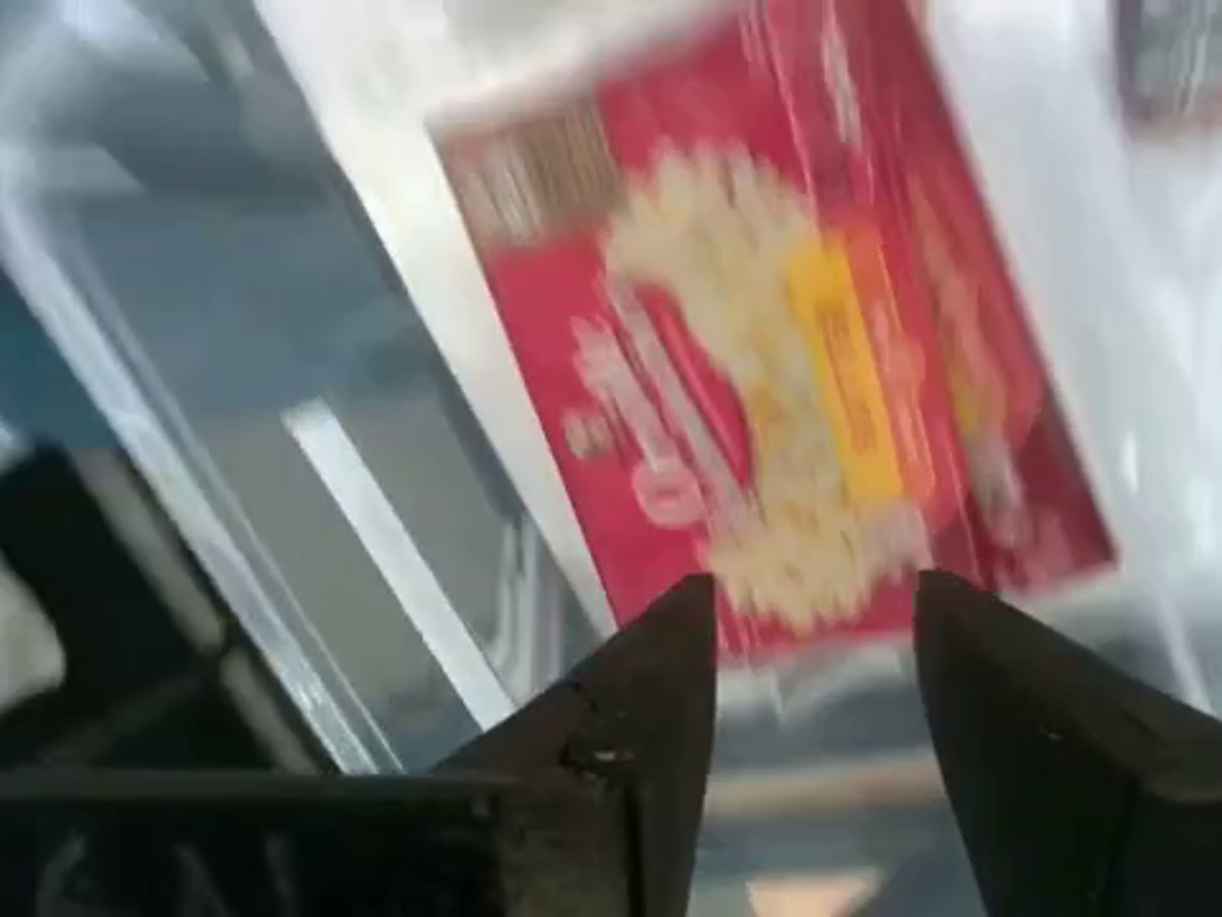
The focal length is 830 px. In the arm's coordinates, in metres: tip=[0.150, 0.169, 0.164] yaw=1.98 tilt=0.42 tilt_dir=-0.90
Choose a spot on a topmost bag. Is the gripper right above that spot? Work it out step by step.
Topmost bag: pixel (793, 345)
Spot straight below the gripper: (936, 385)
Error right in the image ≈ -0.030 m
Error up in the image ≈ 0.008 m
Image right, in the arm's axes = (cos(yaw), sin(yaw)) = (cos(1.98), sin(1.98)) = (-0.398, 0.917)
Image up, in the arm's axes = (-sin(yaw), cos(yaw)) = (-0.917, -0.398)
Move = error right × image right + error up × image up = -0.030 × (-0.398, 0.917) + 0.008 × (-0.917, -0.398) = (0.005, -0.031) m
Goal = tip + move = (0.150, 0.169) + (0.005, -0.031) = (0.155, 0.138) m
Distance to move = √(0.005² + (-0.031)²) = 0.031 m
Lined up (within 0.02 m)? 0.031 ≥ 0.02, so no
